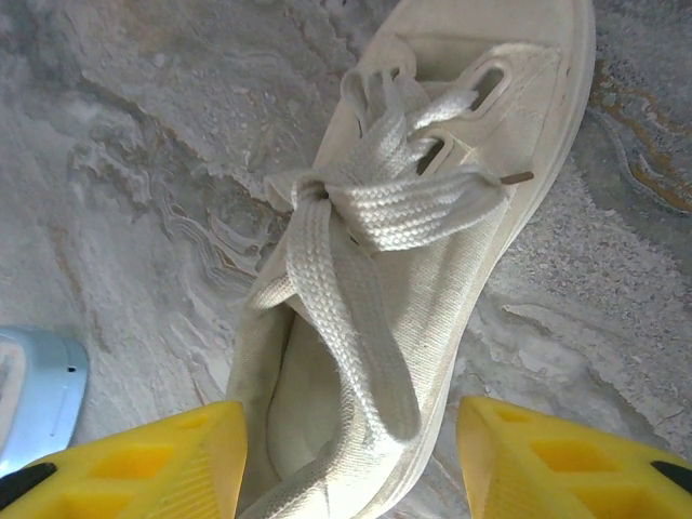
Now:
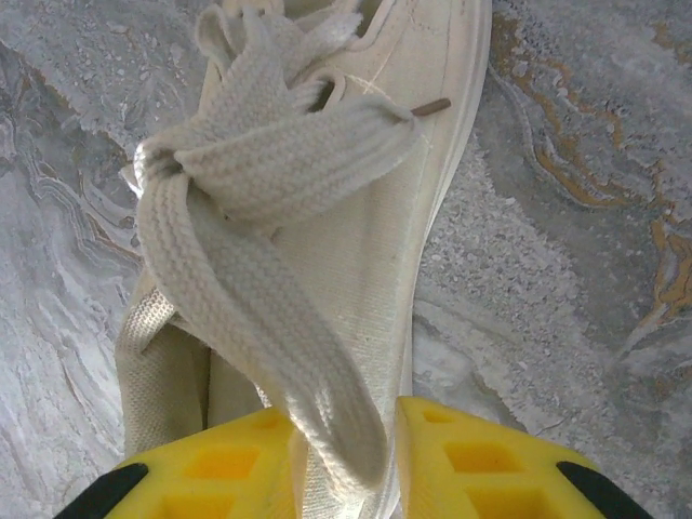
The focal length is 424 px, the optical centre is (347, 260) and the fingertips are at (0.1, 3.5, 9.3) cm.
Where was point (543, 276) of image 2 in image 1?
[649, 277]
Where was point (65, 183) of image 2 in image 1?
[194, 220]
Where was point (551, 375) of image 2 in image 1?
[667, 367]
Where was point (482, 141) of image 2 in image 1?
[579, 162]
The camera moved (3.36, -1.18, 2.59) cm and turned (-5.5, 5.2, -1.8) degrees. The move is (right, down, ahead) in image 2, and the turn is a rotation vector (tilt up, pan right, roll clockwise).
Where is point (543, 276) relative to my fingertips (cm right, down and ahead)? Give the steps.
In image 1: (649, 277)
Lens distortion: small
Without the rotation = (649, 277) rotated by (5.5, -5.2, 1.8) degrees = (594, 245)
Shift in x = 594 - 543 = 51 px
Pixels from centre = 594 - 347 = 247 px
Depth = (focal length * move right - pixels from centre * move ahead) / shift = (424 * 3.36 - 247 * 2.59) / 51 = (1424.64 - 639.73) / 51 = 784.91 / 51 = 15.4 cm
Right of the camera = (x - centre x) * depth / focal length = (543 - 347) * 15.4 / 424 = 7.1 cm
Down from the camera = (y - centre y) * depth / focal length = (276 - 260) * 15.4 / 424 = 0.6 cm
From the fingertips = (right, down, depth) - fingertips = (7.1, 0.6, 15.4) - (0.1, 3.5, 9.3) = (7.0, -2.9, 6.1) cm
Between the fingers? no
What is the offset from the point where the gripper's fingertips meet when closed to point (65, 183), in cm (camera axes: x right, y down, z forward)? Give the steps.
In image 1: (194, 220)
Lens distortion: small
Without the rotation = (194, 220) rotated by (5.5, -5.2, 1.8) degrees = (148, 170)
Shift in x = 148 - 65 = 83 px
Pixels from centre = 148 - 347 = -199 px
Depth = (focal length * move right - pixels from centre * move ahead) / shift = (424 * 3.36 - (-199) * 2.59) / 83 = (1424.64 - (-515.41)) / 83 = 1940.05 / 83 = 23.4 cm
Right of the camera ~ -15.8 cm
Down from the camera ~ -4.3 cm
From the fingertips = (right, down, depth) - fingertips = (-15.8, -4.3, 23.4) - (0.1, 3.5, 9.3) = (-15.9, -7.8, 14.1) cm
Between the fingers? no
